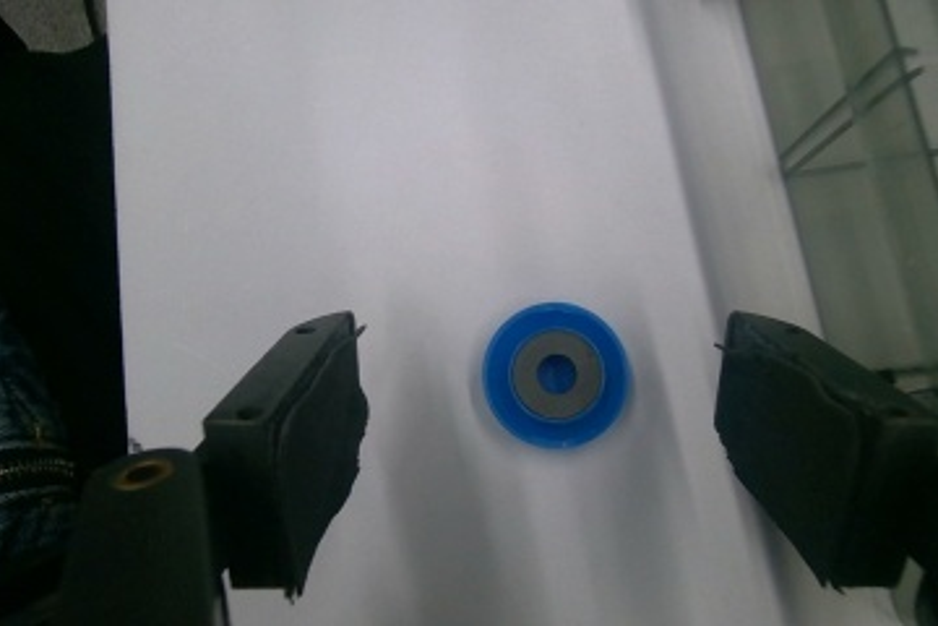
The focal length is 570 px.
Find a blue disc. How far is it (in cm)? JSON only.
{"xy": [556, 374], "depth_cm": 11.4}
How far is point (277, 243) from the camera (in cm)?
12.6
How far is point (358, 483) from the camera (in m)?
0.12
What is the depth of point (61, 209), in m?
0.22
